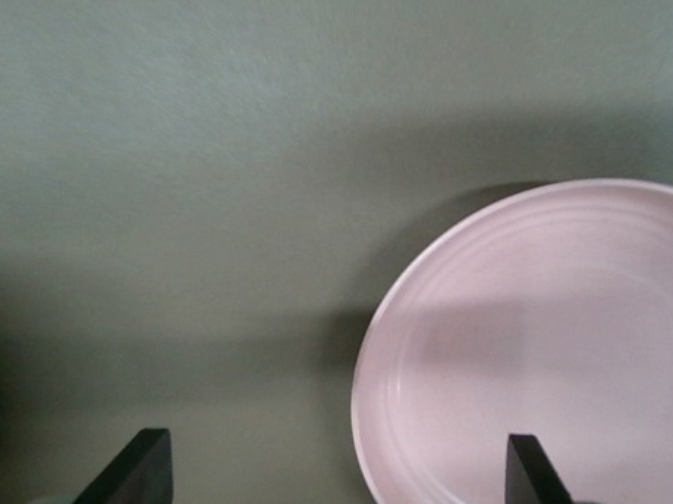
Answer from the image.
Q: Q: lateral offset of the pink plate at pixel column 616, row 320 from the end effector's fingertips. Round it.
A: 12 centimeters to the right
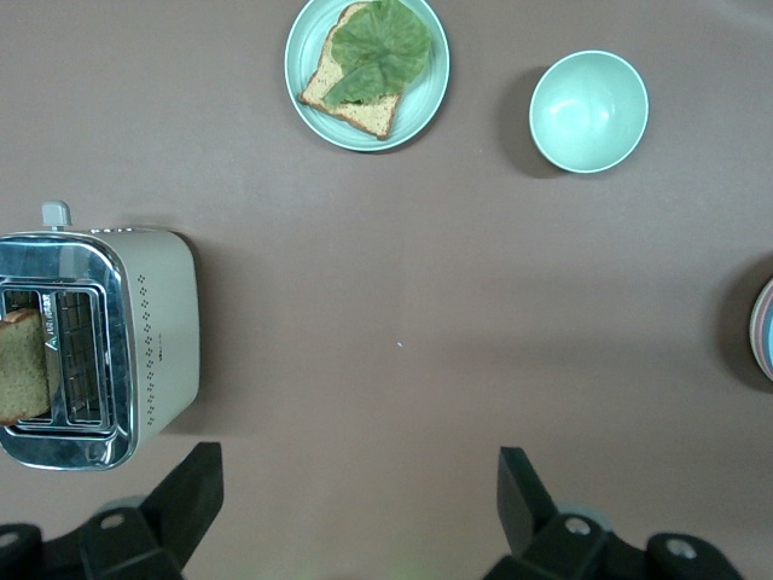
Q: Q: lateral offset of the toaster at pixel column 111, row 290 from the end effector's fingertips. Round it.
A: 26 centimeters to the left
